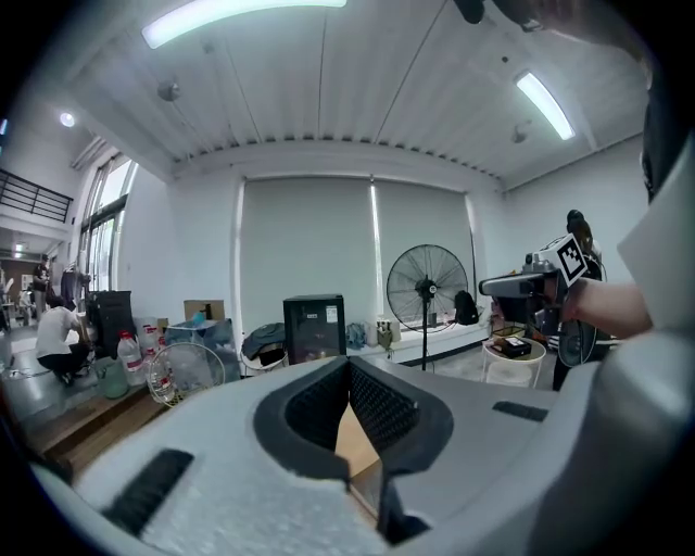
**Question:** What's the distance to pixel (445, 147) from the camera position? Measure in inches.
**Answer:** The depth is 70.5 in.

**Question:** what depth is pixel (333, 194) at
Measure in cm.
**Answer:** The depth is 207.5 cm.

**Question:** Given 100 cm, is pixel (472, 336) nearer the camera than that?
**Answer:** Nope

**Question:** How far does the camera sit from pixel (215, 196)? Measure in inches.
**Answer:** It's about 64.5 in away.

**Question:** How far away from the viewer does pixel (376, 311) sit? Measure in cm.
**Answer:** Approximately 208.6 cm.

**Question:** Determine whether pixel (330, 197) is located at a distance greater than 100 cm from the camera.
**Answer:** Yep

